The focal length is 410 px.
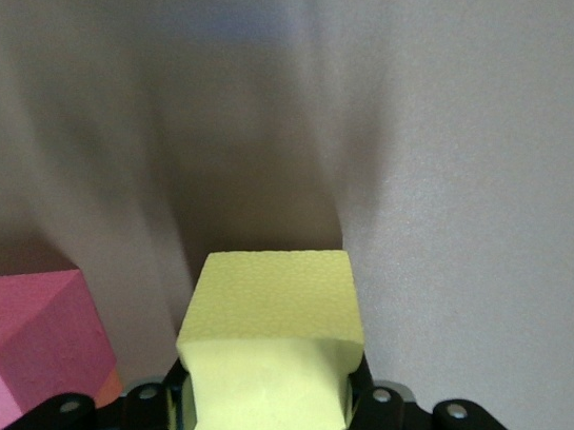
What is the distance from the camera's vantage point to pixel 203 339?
126 mm

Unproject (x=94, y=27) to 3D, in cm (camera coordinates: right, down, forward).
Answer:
(-7.1, -6.9, 15.2)

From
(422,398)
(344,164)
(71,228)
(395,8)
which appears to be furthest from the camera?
(422,398)

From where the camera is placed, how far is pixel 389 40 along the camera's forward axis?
0.146 metres

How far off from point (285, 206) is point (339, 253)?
30mm

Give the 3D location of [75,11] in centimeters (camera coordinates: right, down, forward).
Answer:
(-7.7, -7.4, 15.0)

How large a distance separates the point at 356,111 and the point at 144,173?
0.299 feet

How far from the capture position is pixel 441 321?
19.4cm

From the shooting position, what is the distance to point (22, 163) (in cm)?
17.6

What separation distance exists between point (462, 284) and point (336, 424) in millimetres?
91

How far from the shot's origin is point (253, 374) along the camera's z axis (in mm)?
128

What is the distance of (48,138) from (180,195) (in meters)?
0.058

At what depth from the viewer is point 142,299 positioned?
7.92 inches

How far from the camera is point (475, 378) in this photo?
8.14 inches

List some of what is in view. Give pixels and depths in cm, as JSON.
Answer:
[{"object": "pink block", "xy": [24, 339], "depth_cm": 16.1}]

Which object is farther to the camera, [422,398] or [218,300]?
[422,398]

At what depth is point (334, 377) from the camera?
127 millimetres

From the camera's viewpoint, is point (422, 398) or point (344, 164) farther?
point (422, 398)
